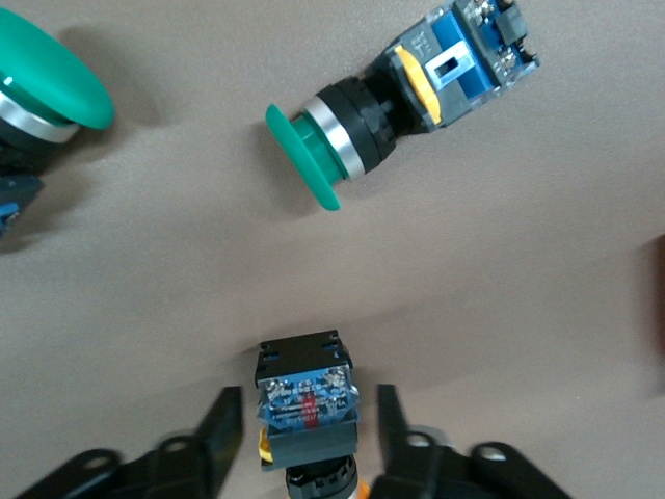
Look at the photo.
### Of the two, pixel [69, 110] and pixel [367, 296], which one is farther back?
pixel [367, 296]

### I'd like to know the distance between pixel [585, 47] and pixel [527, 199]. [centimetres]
5.9

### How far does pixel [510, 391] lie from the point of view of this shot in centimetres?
18.8

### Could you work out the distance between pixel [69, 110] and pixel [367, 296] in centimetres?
11.8

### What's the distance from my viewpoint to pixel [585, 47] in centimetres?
15.0

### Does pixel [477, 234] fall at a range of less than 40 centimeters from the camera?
Yep.

